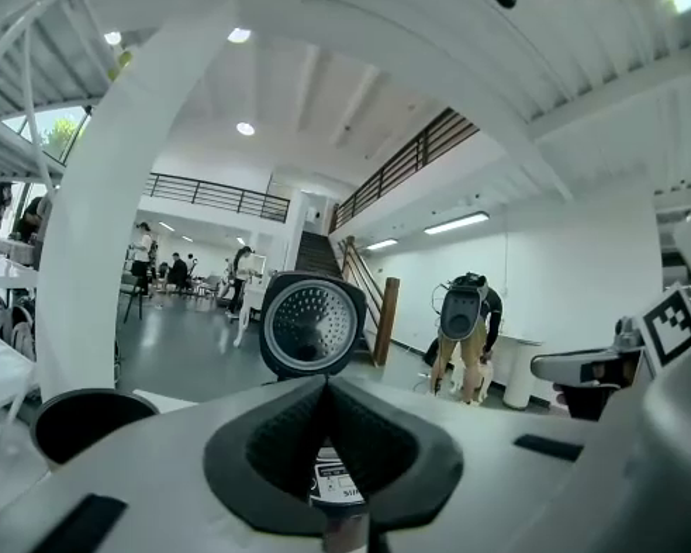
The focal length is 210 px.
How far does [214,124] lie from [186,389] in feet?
21.581

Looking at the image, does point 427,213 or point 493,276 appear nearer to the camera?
point 493,276

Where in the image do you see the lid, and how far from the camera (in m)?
[310, 325], 0.509 m

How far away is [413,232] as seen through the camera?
4536 mm

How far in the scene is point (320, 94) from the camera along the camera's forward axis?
13.893ft

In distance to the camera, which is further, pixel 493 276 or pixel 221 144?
pixel 221 144

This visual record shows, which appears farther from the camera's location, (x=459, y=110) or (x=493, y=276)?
(x=493, y=276)

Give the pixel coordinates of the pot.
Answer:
(90, 422)

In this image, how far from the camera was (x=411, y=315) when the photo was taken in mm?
4157

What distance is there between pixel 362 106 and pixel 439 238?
12.341ft

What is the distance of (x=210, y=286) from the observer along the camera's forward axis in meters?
4.627

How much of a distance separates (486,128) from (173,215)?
6.684 m

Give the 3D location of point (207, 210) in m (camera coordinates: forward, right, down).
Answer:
(5.029, -3.821, -1.872)

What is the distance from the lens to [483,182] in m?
2.178

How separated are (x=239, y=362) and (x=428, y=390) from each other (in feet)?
7.172

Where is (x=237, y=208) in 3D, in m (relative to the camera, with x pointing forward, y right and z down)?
(5.416, -3.075, -1.956)

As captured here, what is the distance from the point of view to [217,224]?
513.4cm

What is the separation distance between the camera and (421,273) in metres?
4.128

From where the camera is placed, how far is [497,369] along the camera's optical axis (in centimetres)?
236.2
